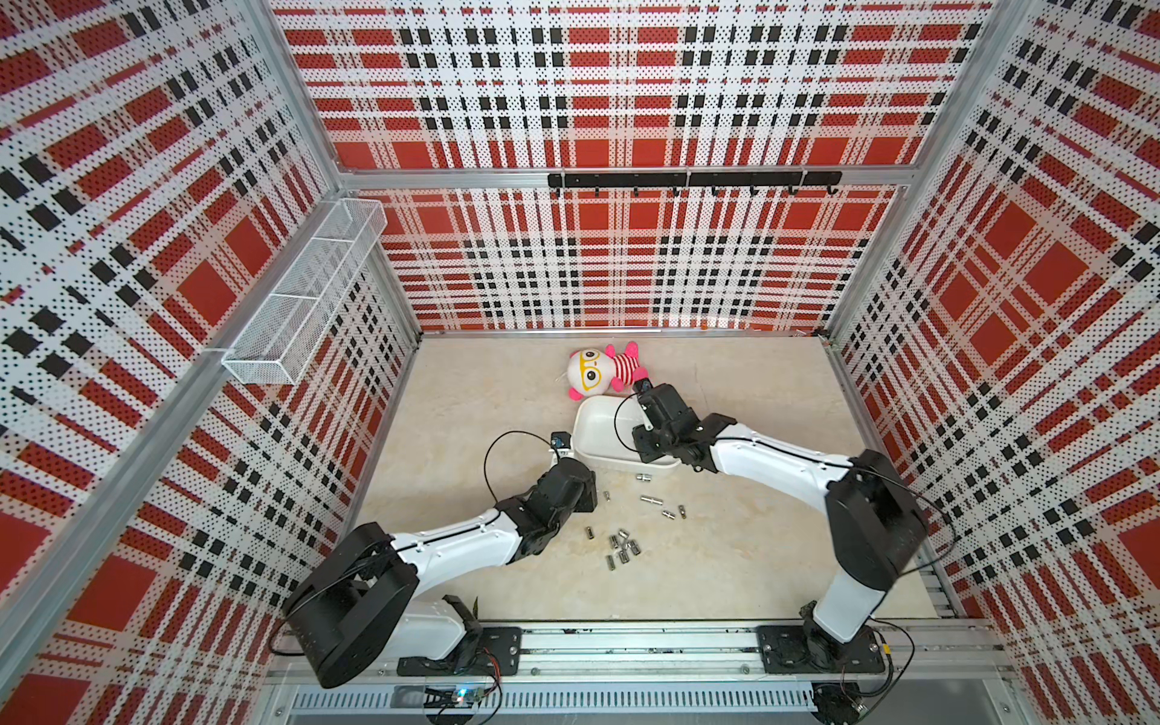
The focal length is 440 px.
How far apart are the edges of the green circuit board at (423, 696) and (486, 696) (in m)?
0.125
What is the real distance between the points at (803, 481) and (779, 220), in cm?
72.2
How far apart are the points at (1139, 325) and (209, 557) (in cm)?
127.9
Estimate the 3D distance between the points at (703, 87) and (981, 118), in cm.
49.7
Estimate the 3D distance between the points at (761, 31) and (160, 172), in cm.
90.6
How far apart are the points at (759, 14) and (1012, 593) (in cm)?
104.4
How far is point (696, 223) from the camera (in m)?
1.031
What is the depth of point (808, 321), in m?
1.254
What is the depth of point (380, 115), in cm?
83.5
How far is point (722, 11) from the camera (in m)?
0.718
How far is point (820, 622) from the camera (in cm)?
63.9
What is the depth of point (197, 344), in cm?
61.4
